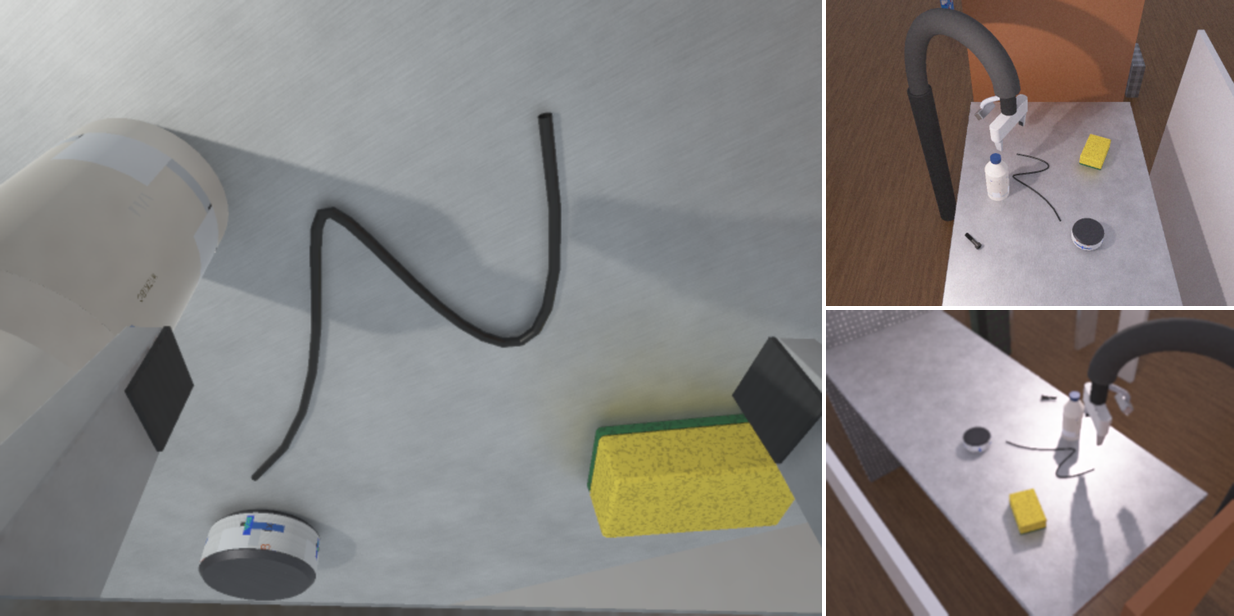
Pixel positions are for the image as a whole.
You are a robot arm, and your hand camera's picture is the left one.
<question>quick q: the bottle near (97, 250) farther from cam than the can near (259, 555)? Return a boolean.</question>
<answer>False</answer>
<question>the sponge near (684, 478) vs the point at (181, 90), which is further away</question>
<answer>The sponge near (684, 478).</answer>
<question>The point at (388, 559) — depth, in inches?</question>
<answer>Approx. 16.6 inches.</answer>
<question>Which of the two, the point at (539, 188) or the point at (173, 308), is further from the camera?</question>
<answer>The point at (539, 188).</answer>
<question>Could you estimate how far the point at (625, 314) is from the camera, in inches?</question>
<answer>Approx. 9.6 inches.</answer>
